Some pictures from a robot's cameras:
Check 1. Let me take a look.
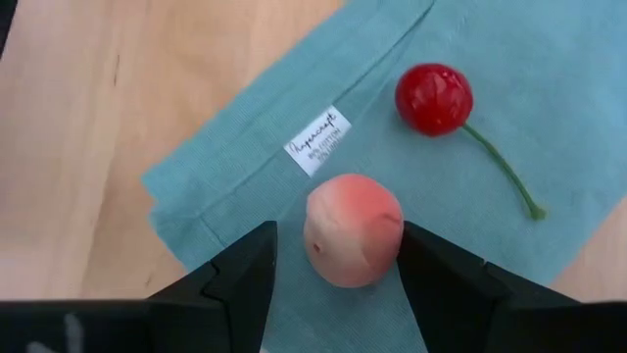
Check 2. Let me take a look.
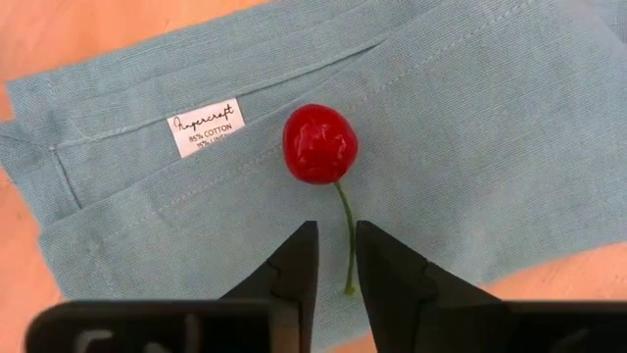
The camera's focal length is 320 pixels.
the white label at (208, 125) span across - 1.2 centimeters
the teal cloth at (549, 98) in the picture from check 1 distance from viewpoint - 11.3 centimeters
